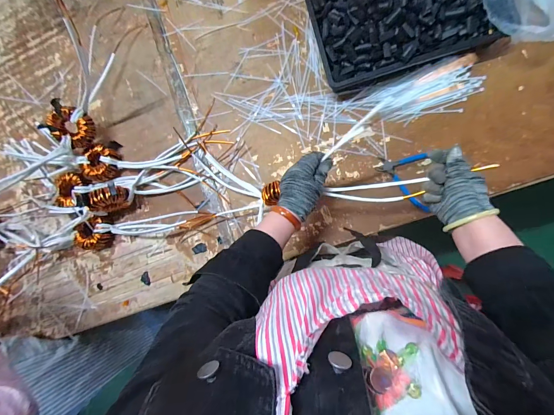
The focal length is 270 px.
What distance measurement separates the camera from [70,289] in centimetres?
71.2

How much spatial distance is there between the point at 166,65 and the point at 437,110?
0.647 meters

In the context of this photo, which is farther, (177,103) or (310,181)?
(177,103)

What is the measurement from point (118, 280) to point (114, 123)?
403 mm

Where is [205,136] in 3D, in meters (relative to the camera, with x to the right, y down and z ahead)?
(-0.174, -0.174, 0.652)

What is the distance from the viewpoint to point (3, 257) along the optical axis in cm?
75.3

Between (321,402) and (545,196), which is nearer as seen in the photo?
(321,402)

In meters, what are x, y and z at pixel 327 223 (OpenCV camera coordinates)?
(0.116, 0.036, 0.614)

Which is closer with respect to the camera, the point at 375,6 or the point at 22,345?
the point at 375,6

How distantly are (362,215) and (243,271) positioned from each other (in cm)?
33.5

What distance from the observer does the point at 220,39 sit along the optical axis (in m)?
0.660

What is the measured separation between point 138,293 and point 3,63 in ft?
2.501

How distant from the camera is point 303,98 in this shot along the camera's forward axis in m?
0.622

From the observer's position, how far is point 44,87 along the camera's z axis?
730 mm

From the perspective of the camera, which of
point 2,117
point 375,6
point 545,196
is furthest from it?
point 545,196

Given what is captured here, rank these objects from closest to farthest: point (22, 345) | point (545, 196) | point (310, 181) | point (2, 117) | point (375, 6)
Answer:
1. point (310, 181)
2. point (375, 6)
3. point (22, 345)
4. point (2, 117)
5. point (545, 196)

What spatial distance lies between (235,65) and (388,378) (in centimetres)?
67.9

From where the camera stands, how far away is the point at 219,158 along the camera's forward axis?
0.644 m

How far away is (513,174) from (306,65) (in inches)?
19.77

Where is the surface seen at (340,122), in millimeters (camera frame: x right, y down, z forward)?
(145, -194, 612)

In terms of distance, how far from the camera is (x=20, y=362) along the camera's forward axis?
609mm

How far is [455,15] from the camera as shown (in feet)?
1.655

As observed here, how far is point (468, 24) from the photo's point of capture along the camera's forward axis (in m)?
0.511
